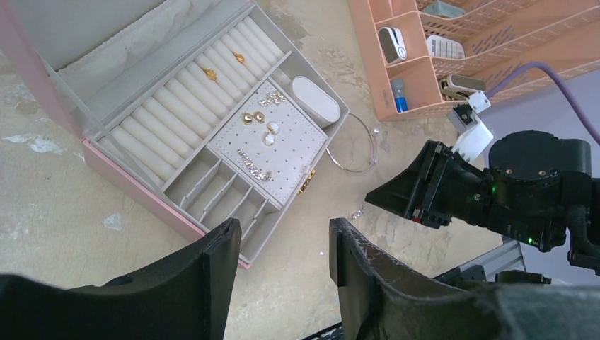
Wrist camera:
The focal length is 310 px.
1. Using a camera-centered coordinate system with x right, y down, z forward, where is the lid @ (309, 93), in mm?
(6, -90, 348)
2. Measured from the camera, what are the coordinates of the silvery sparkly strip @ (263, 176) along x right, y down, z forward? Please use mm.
(-41, 4, 304)
